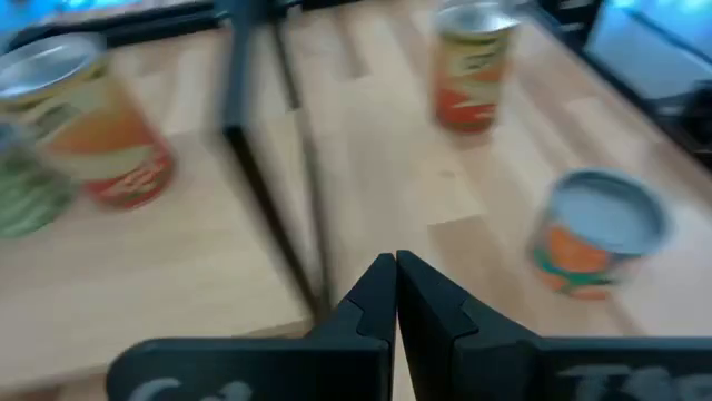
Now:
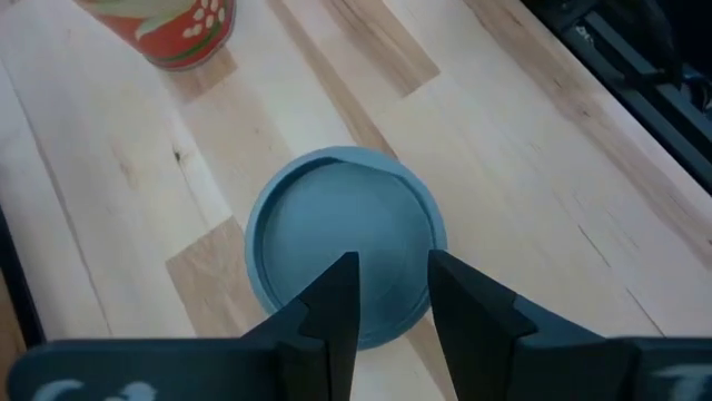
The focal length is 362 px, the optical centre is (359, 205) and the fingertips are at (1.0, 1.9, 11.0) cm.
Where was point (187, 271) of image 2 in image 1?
[442, 235]
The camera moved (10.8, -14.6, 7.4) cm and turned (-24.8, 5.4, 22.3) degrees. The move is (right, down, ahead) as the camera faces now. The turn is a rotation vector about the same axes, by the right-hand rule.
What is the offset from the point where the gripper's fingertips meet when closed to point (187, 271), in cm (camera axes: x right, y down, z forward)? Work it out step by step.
Same point in image 1: (442, 235)
Lens distortion: small
With the camera's turn undone = (442, 235) rotated by (24.8, -5.4, -22.3) degrees = (386, 47)
Parallax in y = 47 - 271 = -224 px
Pixels from centre = 47 - 205 = -158 px
Depth = (focal length * move down - pixels from centre * move ahead) / parallax = (362 * (-14.6) - (-158) * 7.4) / (-224) = (-5285.2 - (-1169.2)) / (-224) = -4116 / (-224) = 18.4 cm
Right of the camera = (x - centre x) * depth / focal length = (187 - 359) * 18.4 / 362 = -8.7 cm
Down from the camera = (y - centre y) * depth / focal length = (271 - 205) * 18.4 / 362 = 3.4 cm
Offset = (right, down, depth) - fingertips = (-8.7, 3.4, 18.4) - (1.0, 1.9, 11.0) = (-9.7, 1.5, 7.4) cm
Between the fingers? no
